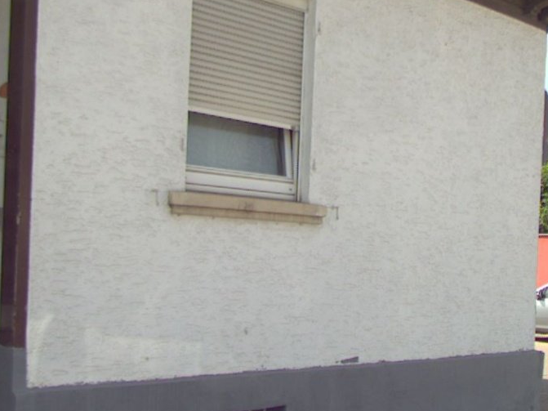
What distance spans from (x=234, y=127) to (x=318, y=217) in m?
0.82

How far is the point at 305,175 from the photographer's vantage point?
5633 millimetres

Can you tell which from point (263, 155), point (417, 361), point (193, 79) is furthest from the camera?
point (417, 361)

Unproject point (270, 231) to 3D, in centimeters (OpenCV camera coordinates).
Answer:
(-3, 17, 533)

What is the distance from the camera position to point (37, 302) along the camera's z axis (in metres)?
4.26

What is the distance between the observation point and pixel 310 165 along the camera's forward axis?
558 cm

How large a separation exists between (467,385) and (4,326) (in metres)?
3.80

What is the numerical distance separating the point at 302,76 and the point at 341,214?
0.96 metres

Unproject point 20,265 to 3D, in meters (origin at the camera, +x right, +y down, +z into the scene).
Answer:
(-1.32, 0.31, 4.18)

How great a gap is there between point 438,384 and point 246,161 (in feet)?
7.55

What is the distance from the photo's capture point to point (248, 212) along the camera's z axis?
513cm

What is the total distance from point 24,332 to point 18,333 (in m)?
0.03

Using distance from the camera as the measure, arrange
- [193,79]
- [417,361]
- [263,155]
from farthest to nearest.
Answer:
1. [417,361]
2. [263,155]
3. [193,79]

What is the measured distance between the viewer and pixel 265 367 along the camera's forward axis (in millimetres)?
5238

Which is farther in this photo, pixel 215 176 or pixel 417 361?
pixel 417 361

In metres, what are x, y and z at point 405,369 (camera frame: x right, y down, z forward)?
(0.98, 1.19, 6.08)

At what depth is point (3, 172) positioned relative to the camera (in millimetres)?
4450

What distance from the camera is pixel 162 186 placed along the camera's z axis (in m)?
4.79

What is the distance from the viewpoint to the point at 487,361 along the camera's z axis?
6.77 metres

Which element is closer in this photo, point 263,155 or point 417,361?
point 263,155

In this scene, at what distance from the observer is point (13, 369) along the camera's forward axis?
13.7 ft

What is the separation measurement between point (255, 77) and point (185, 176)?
0.86 metres

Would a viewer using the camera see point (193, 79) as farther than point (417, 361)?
No
